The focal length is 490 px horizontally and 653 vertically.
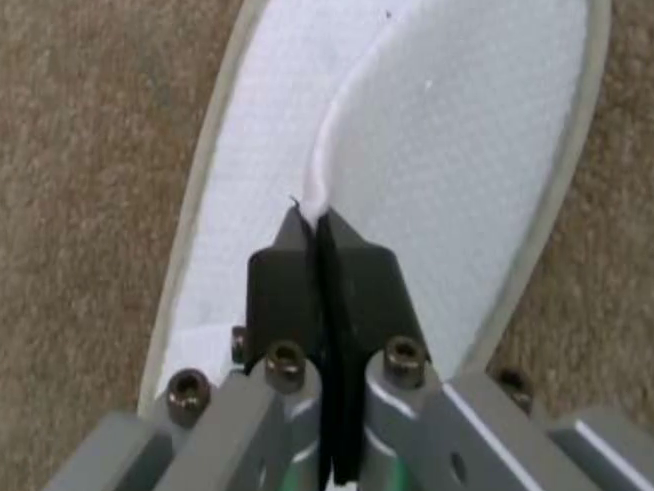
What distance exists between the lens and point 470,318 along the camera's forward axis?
160 millimetres

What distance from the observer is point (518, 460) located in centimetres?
7.0

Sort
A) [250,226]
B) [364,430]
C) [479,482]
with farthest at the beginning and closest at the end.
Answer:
[250,226], [364,430], [479,482]

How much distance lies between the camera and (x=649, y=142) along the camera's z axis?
0.496 ft

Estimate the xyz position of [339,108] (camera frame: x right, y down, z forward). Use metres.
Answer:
(0.003, -0.031, 0.147)

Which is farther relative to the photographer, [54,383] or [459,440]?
[54,383]

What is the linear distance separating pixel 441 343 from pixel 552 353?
0.106 ft

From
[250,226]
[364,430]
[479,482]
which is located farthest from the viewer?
[250,226]

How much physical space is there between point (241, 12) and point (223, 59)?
0.044 ft

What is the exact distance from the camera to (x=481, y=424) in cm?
7.5

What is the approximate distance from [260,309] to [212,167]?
0.065 metres

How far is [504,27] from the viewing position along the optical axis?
154mm

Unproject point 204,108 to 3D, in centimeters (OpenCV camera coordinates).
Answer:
(-4.2, -3.5, 16.0)

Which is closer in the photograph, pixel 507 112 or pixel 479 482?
pixel 479 482

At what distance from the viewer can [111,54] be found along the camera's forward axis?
0.162m

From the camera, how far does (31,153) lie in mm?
164

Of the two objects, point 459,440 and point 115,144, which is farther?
point 115,144

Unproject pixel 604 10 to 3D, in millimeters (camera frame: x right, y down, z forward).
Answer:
(83, -54, 155)

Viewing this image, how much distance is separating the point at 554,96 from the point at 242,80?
0.322 feet

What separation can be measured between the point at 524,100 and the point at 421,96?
3.2 centimetres

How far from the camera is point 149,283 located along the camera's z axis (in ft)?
0.523

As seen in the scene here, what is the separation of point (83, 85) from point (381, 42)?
10.5 centimetres

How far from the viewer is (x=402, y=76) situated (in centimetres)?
15.1
